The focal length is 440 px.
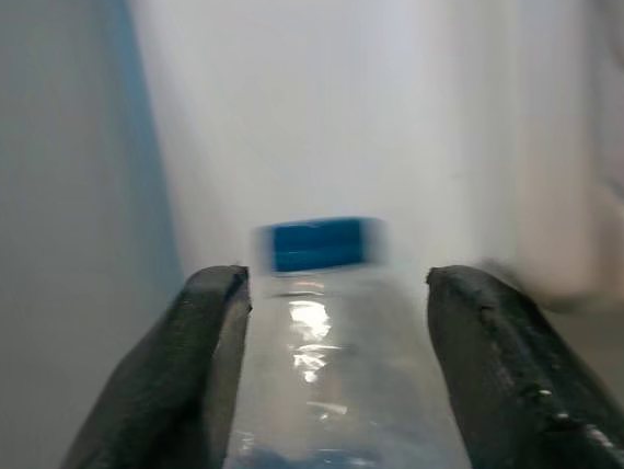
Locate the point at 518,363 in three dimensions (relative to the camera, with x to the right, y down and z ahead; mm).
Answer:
(29, 18, 63)

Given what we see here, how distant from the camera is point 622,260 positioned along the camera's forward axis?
0.06 m

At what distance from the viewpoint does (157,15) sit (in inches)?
5.41

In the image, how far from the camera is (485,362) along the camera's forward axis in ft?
0.23

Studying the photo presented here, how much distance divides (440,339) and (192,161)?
9.0 cm

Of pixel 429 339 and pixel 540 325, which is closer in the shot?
pixel 540 325

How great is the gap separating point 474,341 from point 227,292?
0.04 meters

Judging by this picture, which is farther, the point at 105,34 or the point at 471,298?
the point at 105,34

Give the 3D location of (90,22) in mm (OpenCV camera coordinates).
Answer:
(-70, -67, 138)

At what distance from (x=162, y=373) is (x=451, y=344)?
0.174 feet

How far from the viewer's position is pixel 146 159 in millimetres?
145

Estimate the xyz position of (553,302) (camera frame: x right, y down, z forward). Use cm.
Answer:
(3.8, 1.1, 7.0)

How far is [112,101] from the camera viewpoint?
0.465ft

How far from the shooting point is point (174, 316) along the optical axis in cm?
7.1

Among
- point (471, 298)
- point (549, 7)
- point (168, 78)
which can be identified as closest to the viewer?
point (549, 7)

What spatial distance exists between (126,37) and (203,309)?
0.11m

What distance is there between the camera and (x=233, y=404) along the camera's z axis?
0.257 feet

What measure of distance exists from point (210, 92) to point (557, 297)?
0.351 ft

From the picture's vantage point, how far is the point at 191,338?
0.07 metres

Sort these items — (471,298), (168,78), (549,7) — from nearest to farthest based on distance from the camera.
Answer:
(549,7) → (471,298) → (168,78)

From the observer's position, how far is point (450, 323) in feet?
0.28

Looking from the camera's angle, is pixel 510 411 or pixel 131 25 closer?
pixel 510 411
